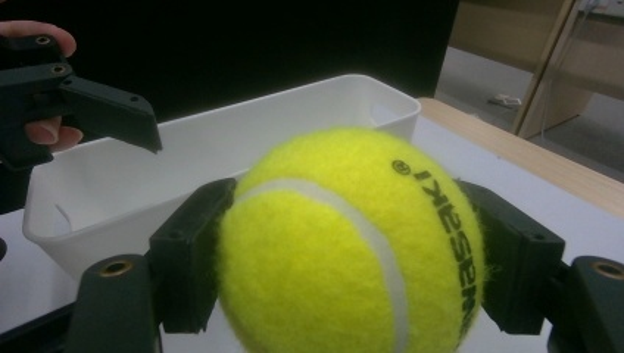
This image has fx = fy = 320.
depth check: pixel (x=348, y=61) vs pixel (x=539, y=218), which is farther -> Pixel (x=348, y=61)
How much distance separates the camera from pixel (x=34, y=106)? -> 12.8 cm
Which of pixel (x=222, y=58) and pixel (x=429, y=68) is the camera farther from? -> Pixel (x=429, y=68)
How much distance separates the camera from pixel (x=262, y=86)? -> 104.1 cm
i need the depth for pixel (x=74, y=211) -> 23.3 cm
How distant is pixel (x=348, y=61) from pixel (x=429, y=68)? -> 37.7 cm
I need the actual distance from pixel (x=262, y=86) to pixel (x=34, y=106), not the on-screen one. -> 95.3 cm
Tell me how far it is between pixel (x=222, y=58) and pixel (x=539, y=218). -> 87.0 cm
